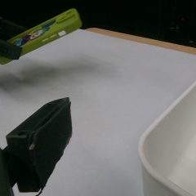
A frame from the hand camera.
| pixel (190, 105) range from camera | 144 millimetres |
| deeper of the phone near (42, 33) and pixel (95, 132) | the phone near (42, 33) |
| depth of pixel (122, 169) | 188 millimetres |
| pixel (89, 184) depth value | 183 millimetres |
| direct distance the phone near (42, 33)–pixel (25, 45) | 35 millimetres |
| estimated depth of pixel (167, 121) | 115 millimetres |
